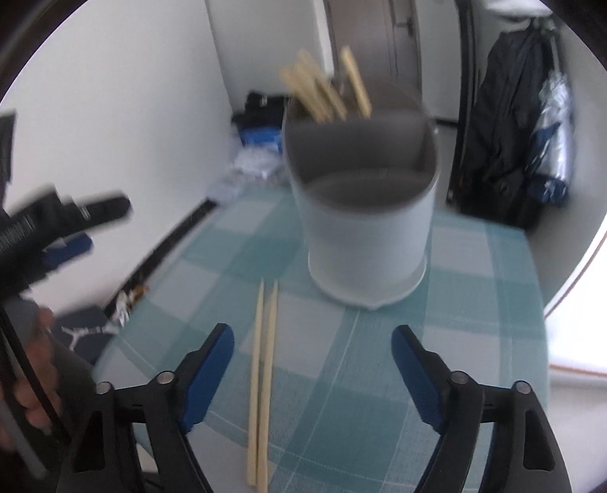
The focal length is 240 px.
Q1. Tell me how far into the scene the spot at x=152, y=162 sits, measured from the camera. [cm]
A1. 86.3

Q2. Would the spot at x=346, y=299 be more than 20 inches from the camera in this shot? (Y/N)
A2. N.

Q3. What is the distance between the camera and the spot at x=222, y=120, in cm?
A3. 111.9

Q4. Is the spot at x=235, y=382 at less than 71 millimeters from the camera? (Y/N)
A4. N.

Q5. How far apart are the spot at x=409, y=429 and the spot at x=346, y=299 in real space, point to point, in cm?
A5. 11.8

